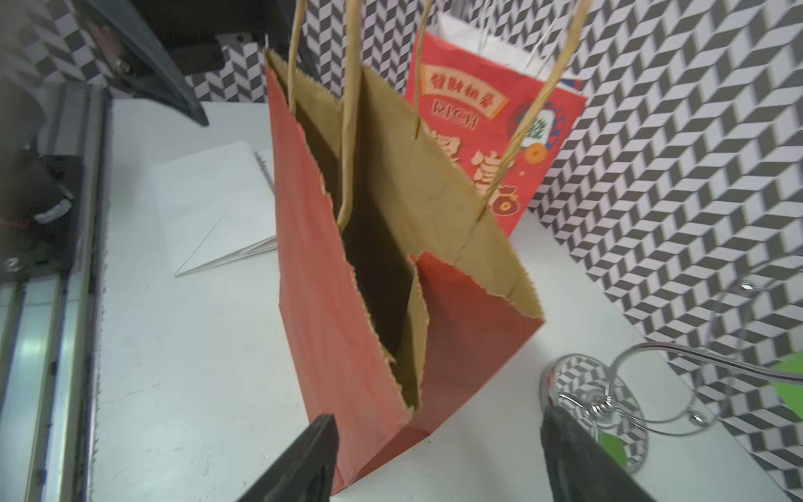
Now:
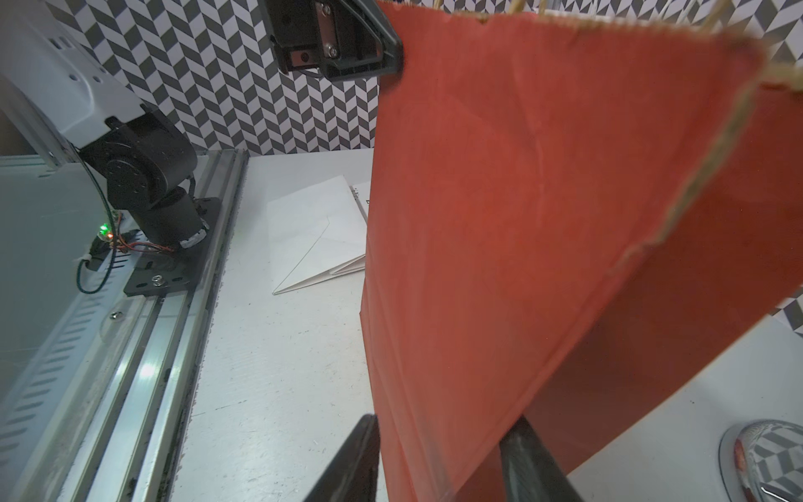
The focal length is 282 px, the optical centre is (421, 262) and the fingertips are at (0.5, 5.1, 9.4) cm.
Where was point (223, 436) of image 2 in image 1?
[139, 417]
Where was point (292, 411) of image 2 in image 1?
[212, 387]
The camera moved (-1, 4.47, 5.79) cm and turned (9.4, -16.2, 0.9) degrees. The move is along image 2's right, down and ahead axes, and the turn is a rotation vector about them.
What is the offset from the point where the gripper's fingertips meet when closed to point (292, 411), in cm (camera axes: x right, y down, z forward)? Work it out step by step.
In image 1: (212, 387)
Lens distortion: small
Without the rotation = (212, 387) rotated by (-9.4, 16.2, -0.9) degrees = (307, 425)
Parallax in x = 307 − 292 = 15 px
Pixels from centre = 307 − 421 = -114 px
Depth = (focal length × move right − pixels from centre × move ahead) / parallax = (282 × (-1) − (-114) × 5.79) / 15 = (-282 − (-660.06)) / 15 = 378.06 / 15 = 25.2 cm
Right of the camera ≈ -11.7 cm
Down from the camera ≈ 12.5 cm
From the fingertips = (right, down, depth) − fingertips = (-11.7, 12.5, 25.2) − (0.5, 5.1, 9.4) = (-12.2, 7.4, 15.8) cm
Between the fingers? no
